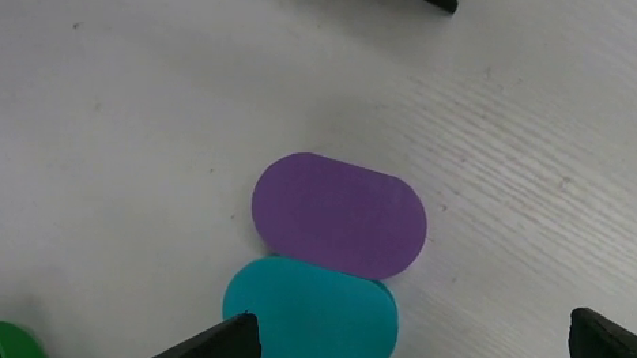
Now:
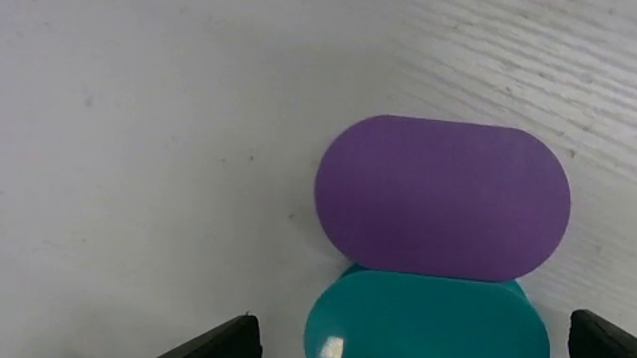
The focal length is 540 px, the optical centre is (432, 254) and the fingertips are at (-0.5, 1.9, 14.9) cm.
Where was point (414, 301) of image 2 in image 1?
[307, 284]
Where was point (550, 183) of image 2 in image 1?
[415, 216]
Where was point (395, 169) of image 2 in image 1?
[310, 190]
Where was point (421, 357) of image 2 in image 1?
[307, 325]
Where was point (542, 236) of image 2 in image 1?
[404, 251]
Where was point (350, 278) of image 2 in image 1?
[262, 260]
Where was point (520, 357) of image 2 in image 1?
[377, 336]
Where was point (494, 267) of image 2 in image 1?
[367, 268]
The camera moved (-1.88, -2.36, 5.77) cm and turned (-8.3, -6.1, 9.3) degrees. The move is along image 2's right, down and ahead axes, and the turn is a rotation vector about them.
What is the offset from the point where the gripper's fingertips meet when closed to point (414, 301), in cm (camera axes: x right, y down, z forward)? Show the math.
Same point in image 1: (307, 284)
Lens distortion: small
Corrected for the turn = (307, 284) rotated by (8.3, 6.1, -9.3) degrees = (366, 221)
Disparity in y = 221 − 301 = -80 px
Pixels from centre = 221 − 254 = -33 px
Depth = (focal length × move down − pixels from centre × move ahead) / disparity = (540 × (-2.36) − (-33) × 5.77) / (-80) = (-1274.4 − (-190.41)) / (-80) = -1083.99 / (-80) = 13.5 cm
Right of the camera = (x − centre x) × depth / focal length = (414 − 432) × 13.5 / 540 = -0.5 cm
Down from the camera = (y − centre y) × depth / focal length = (301 − 254) × 13.5 / 540 = 1.2 cm
Offset = (right, down, depth) − fingertips = (-0.5, 1.2, 13.5) − (-0.5, 1.9, 14.9) = (0.0, -0.7, -1.4) cm
Between the fingers? maybe
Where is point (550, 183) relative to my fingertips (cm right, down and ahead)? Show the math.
Same point in image 1: (415, 216)
Lens distortion: small
Corrected for the turn = (415, 216) rotated by (8.3, 6.1, -9.3) degrees = (460, 135)
Disparity in x = 460 − 550 = -90 px
Pixels from centre = 460 − 432 = 28 px
Depth = (focal length × move right − pixels from centre × move ahead) / disparity = (540 × (-1.88) − 28 × 5.77) / (-90) = (-1015.2 − 161.56) / (-90) = -1176.76 / (-90) = 13.1 cm
Right of the camera = (x − centre x) × depth / focal length = (550 − 432) × 13.1 / 540 = 2.9 cm
Down from the camera = (y − centre y) × depth / focal length = (183 − 254) × 13.1 / 540 = -1.7 cm
Offset = (right, down, depth) − fingertips = (2.9, -1.7, 13.1) − (-0.5, 1.9, 14.9) = (3.4, -3.6, -1.8) cm
Between the fingers? no
